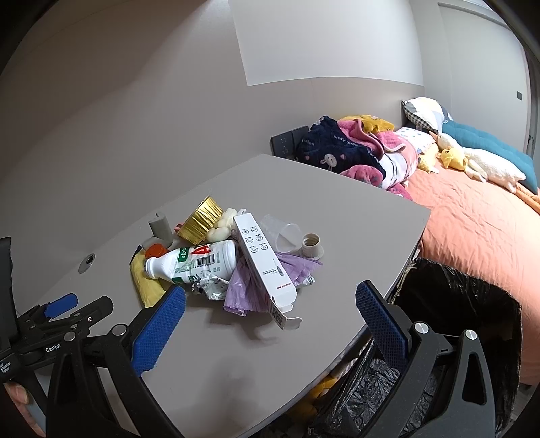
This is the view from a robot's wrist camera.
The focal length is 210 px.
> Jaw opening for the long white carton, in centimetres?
3.1
